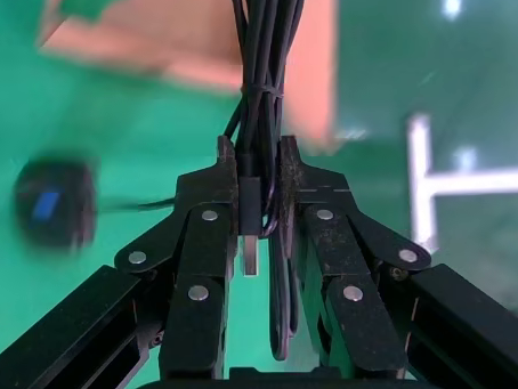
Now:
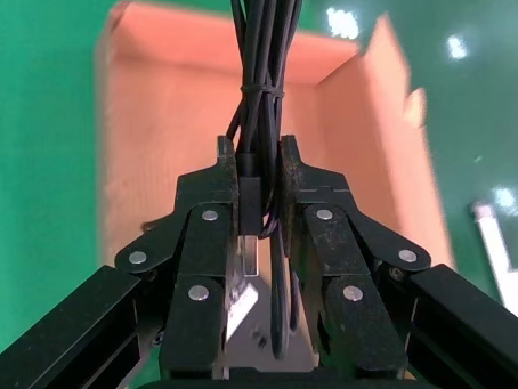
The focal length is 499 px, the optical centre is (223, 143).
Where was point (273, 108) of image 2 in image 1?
on the gripper
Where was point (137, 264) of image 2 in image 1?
on the gripper
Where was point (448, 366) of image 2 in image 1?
on the gripper
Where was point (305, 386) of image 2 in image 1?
on the gripper
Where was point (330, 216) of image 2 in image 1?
on the gripper
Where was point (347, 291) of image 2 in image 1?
on the gripper
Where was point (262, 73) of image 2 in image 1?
on the gripper
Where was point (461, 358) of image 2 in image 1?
on the gripper
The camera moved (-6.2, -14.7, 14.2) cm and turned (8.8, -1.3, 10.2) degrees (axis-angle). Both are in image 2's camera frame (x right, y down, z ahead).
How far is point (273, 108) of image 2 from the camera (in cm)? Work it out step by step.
Same point in image 1: it moves with the camera, so can't triangulate
Depth by eye ≈ 15.2 cm
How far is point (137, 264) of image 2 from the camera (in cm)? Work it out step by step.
Same point in image 1: it moves with the camera, so can't triangulate
Depth by eye ≈ 9.8 cm
